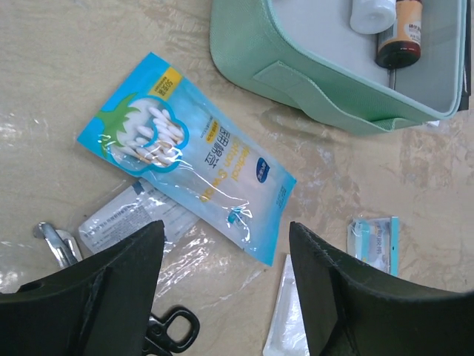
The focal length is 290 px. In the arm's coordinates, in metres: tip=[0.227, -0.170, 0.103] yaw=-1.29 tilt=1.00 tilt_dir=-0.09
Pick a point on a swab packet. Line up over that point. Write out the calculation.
Swab packet: at (158, 129)
Spot straight below the gripper: (177, 217)
Gap right in the picture ≈ -0.017 m
Gap up in the picture ≈ 0.064 m
Picture right, in the arm's axes = (cos(yaw), sin(yaw)) = (cos(-1.29), sin(-1.29)) = (0.277, -0.961)
Picture up, in the arm's axes = (-sin(yaw), cos(yaw)) = (0.961, 0.277)
Move = gap right × picture right + gap up × picture up = -0.017 × (0.277, -0.961) + 0.064 × (0.961, 0.277) = (0.057, 0.034) m
Goal = tip + move = (0.227, -0.170) + (0.057, 0.034) = (0.284, -0.136) m
Distance to move = √(0.057² + 0.034²) = 0.066 m
Already lined up (within 0.02 m)? 0.066 ≥ 0.02, so no
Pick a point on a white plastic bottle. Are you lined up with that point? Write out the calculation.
White plastic bottle: at (372, 16)
Spot straight below the gripper: (177, 217)
Gap right in the picture ≈ 0.199 m
Gap up in the picture ≈ 0.207 m
Picture right, in the arm's axes = (cos(yaw), sin(yaw)) = (cos(-1.29), sin(-1.29)) = (0.277, -0.961)
Picture up, in the arm's axes = (-sin(yaw), cos(yaw)) = (0.961, 0.277)
Move = gap right × picture right + gap up × picture up = 0.199 × (0.277, -0.961) + 0.207 × (0.961, 0.277) = (0.254, -0.134) m
Goal = tip + move = (0.227, -0.170) + (0.254, -0.134) = (0.481, -0.304) m
Distance to move = √(0.254² + (-0.134)²) = 0.287 m
Lined up (within 0.02 m)? 0.287 ≥ 0.02, so no
